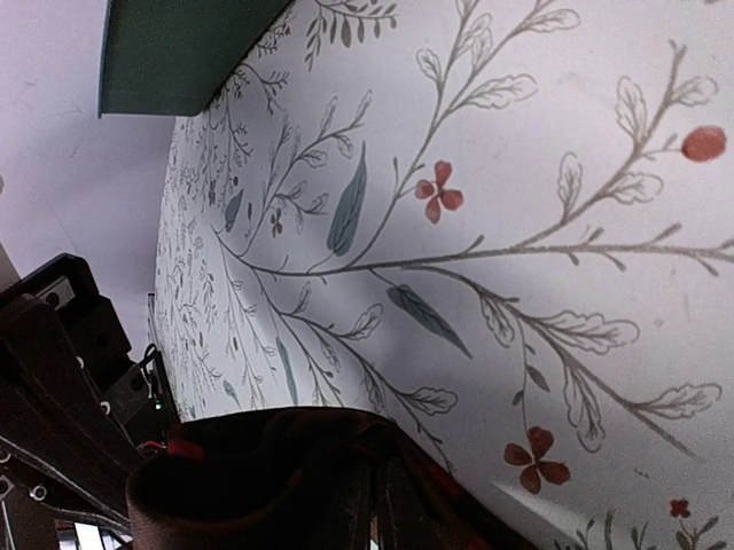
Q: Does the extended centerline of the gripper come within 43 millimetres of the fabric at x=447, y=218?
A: No.
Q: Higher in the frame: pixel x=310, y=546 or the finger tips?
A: The finger tips.
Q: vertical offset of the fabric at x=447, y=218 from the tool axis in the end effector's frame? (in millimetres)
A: Up 61 millimetres.
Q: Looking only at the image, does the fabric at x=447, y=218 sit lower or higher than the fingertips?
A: Higher.
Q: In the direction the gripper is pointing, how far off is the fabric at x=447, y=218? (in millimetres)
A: 21 millimetres.
